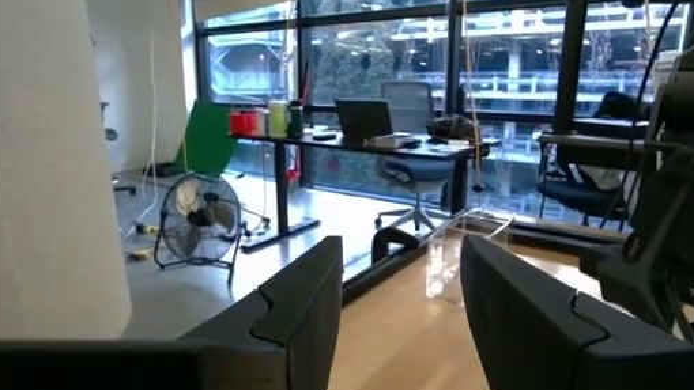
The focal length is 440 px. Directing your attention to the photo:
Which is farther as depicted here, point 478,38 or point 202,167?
point 202,167

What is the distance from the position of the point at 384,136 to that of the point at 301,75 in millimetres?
1554

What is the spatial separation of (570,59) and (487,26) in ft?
7.902

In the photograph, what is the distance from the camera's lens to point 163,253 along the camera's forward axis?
3.071 metres

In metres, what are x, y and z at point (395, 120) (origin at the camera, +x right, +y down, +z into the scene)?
(0.360, -0.555, 3.242)

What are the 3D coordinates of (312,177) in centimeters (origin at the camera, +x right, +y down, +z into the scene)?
(-32.7, -17.1, 423.2)

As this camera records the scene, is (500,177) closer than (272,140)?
No

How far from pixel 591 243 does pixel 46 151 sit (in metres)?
0.718

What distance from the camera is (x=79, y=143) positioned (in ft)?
0.459

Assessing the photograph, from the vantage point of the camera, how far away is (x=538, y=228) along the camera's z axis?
0.736 meters

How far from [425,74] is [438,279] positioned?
10.012 feet

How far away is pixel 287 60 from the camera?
3.754 m

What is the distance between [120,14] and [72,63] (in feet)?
15.416

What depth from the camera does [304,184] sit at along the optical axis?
435.4 centimetres

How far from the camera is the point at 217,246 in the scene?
2.950 m

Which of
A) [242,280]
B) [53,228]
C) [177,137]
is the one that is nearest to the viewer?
[53,228]

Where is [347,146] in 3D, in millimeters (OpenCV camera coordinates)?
(6, -268, 2406)

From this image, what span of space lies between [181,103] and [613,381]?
16.112 feet

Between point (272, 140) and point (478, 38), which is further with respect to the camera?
point (478, 38)

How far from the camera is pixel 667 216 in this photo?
30.7 cm

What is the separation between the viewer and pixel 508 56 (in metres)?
3.156

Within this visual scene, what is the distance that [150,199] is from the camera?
450.0cm

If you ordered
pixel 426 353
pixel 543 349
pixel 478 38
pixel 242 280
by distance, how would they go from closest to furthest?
1. pixel 543 349
2. pixel 426 353
3. pixel 242 280
4. pixel 478 38
